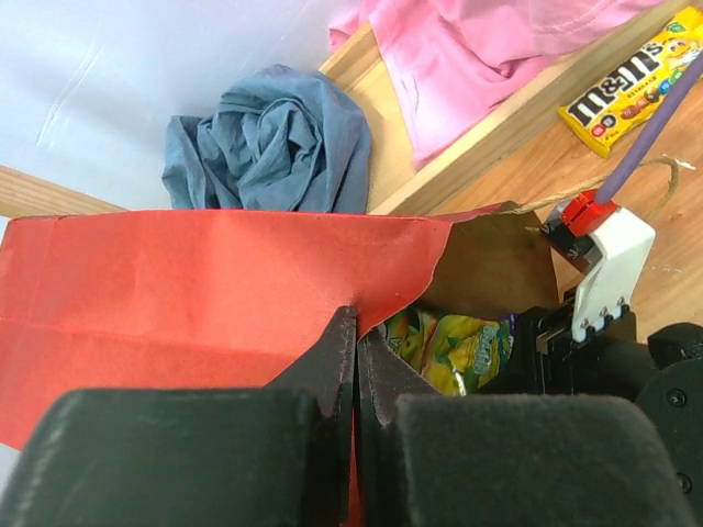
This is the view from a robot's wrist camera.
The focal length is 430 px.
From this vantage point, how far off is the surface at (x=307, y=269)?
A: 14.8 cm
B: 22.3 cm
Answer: A: 14.8 cm
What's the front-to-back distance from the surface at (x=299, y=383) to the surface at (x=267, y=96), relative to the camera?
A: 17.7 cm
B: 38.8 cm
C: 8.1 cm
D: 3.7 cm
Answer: B: 38.8 cm
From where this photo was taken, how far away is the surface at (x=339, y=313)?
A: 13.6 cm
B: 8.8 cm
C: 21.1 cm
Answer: A: 13.6 cm
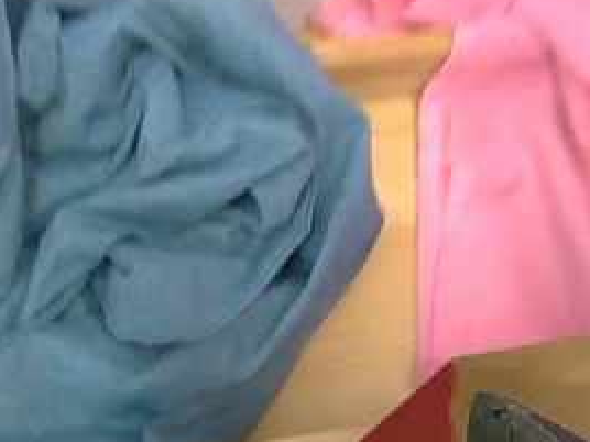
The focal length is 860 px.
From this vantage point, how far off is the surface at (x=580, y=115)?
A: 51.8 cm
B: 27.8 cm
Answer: A: 51.8 cm
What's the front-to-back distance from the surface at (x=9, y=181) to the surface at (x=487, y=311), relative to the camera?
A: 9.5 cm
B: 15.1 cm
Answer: A: 9.5 cm
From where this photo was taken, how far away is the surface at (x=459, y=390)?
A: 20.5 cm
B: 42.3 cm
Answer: A: 20.5 cm
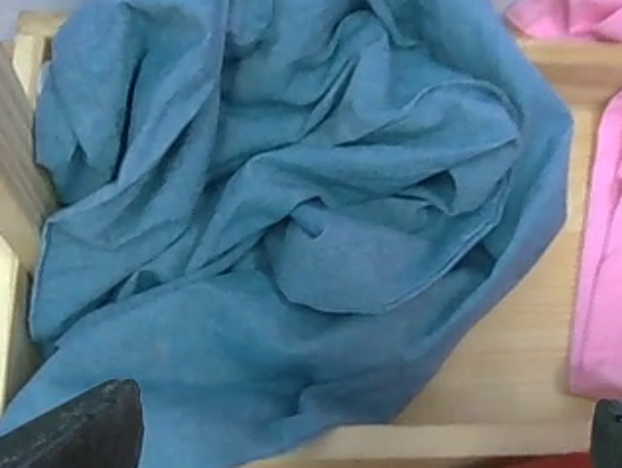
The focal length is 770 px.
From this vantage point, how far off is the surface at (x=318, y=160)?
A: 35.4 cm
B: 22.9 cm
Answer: A: 35.4 cm
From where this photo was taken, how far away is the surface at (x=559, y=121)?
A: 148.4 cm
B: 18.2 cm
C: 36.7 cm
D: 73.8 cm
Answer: C: 36.7 cm
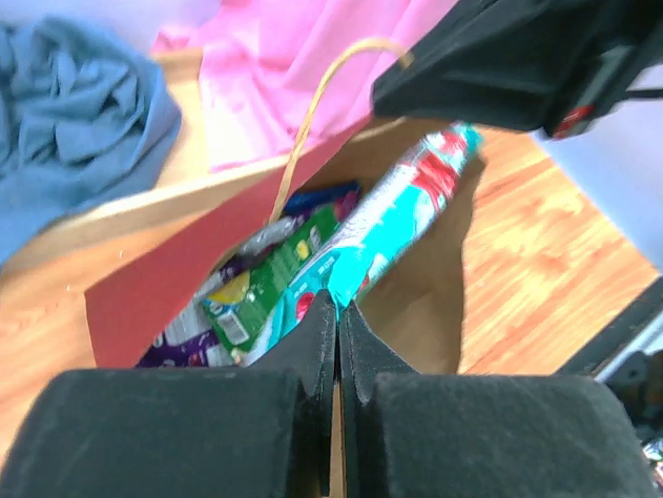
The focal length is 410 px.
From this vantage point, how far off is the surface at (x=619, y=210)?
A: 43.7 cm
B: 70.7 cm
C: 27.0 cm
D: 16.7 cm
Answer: B: 70.7 cm
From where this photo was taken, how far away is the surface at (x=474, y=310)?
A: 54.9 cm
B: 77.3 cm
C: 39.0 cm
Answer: A: 54.9 cm
